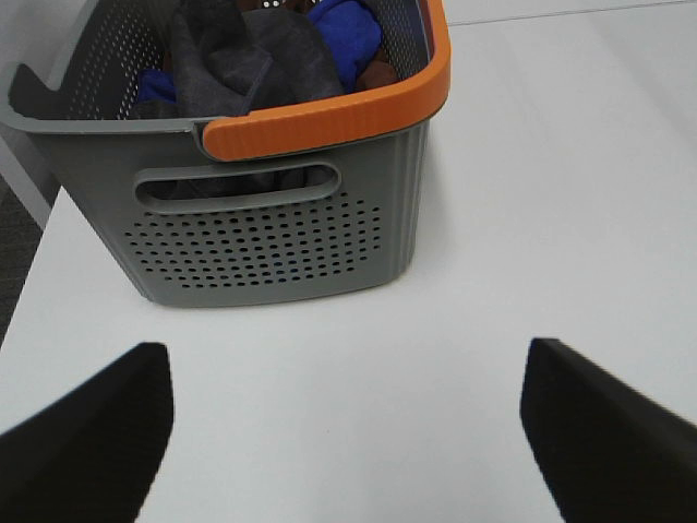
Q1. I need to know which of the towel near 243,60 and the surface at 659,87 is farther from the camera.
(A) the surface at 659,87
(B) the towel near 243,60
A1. (A) the surface at 659,87

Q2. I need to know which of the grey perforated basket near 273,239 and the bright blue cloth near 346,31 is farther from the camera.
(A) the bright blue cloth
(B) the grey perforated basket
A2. (A) the bright blue cloth

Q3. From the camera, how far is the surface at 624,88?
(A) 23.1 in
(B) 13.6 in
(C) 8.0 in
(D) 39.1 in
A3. (A) 23.1 in

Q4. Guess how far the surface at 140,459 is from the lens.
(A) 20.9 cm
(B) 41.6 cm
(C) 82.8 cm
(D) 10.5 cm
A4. (D) 10.5 cm

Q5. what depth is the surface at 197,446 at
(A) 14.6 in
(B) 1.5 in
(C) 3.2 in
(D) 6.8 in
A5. (A) 14.6 in

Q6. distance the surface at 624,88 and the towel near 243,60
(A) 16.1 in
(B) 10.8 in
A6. (A) 16.1 in

